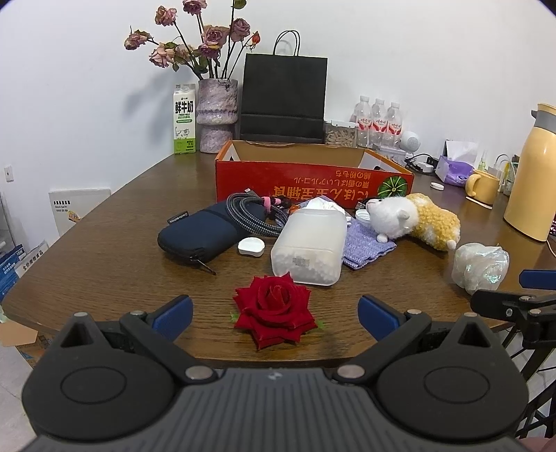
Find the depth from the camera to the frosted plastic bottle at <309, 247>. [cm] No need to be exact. Approximately 22 cm.
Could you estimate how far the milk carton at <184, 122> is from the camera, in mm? Its depth is about 747 mm.
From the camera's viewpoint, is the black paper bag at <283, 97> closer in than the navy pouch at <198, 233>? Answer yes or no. no
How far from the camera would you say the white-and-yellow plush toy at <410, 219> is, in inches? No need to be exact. Somewhere near 12 in.
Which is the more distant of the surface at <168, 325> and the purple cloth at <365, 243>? My answer is the purple cloth at <365, 243>.
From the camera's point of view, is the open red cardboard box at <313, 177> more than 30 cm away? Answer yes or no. yes
